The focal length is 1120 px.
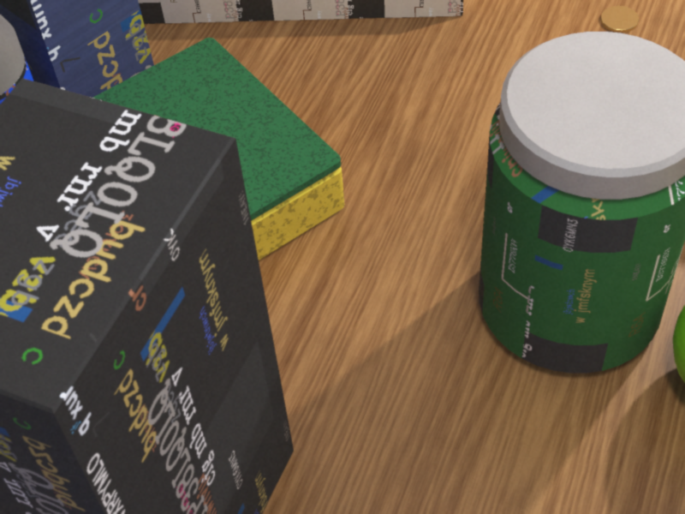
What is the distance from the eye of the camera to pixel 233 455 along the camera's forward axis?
0.380 metres

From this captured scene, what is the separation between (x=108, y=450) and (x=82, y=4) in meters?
0.283

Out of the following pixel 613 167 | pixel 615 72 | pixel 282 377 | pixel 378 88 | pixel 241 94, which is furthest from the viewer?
pixel 378 88

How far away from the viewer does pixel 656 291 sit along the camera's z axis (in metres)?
0.426

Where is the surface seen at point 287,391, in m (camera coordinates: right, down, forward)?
(-0.023, 0.056, 0.465)

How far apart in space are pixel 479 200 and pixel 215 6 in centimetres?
18.9

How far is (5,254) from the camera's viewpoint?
0.933ft

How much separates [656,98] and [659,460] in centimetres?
14.4

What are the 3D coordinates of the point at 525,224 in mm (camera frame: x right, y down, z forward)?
(65, -12, 399)

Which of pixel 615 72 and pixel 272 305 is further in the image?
pixel 272 305

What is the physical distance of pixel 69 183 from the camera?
0.298 metres

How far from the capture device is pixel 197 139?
0.306m

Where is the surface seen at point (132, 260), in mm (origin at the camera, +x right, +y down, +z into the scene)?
(-53, 1, 281)

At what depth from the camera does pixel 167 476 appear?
0.330 metres

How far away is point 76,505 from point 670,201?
217mm

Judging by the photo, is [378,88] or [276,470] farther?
[378,88]

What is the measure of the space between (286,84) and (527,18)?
0.445 feet

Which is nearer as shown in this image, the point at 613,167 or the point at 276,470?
the point at 613,167

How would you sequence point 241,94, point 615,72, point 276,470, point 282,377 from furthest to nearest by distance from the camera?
point 241,94, point 282,377, point 276,470, point 615,72

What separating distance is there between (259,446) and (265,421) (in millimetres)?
10

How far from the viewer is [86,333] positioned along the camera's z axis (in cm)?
26.8

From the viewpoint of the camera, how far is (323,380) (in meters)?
0.467

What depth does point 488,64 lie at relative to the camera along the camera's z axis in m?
0.579
